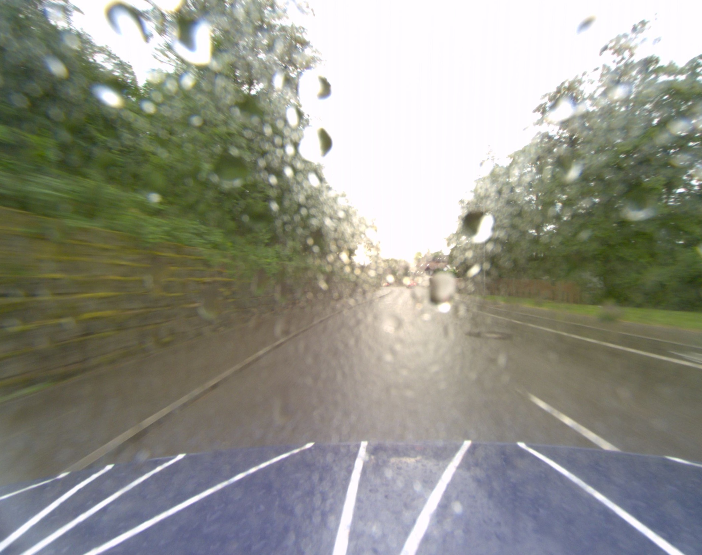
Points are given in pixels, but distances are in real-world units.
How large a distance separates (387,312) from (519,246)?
1789 centimetres

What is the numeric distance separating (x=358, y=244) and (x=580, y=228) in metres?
45.3

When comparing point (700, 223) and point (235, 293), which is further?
point (700, 223)

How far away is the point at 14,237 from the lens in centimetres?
517

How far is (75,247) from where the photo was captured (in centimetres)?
611

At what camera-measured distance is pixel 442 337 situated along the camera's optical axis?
9796 mm

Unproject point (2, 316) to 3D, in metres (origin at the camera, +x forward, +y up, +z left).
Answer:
(4.45, -0.54, 4.81)

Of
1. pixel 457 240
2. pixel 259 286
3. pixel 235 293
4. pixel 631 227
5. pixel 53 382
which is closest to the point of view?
pixel 53 382

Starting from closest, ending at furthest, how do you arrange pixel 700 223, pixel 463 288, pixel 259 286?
pixel 259 286, pixel 700 223, pixel 463 288

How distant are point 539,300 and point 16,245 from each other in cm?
3231

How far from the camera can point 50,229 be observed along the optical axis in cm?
545

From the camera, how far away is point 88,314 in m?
5.74

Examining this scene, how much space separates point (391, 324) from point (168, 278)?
8.36 m

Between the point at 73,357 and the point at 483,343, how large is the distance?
9.01 m

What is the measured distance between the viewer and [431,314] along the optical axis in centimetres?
1715

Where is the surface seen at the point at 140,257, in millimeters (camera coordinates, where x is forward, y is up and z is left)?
(7542, 469, 4978)

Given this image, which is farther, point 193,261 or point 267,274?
point 267,274

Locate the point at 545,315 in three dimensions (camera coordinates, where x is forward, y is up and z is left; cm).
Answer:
(1449, -190, -961)

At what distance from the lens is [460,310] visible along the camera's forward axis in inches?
783

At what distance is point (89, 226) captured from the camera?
7.14 meters

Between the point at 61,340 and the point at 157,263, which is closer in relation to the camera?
the point at 61,340

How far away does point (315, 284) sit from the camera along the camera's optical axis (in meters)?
21.4

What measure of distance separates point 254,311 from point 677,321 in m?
16.0
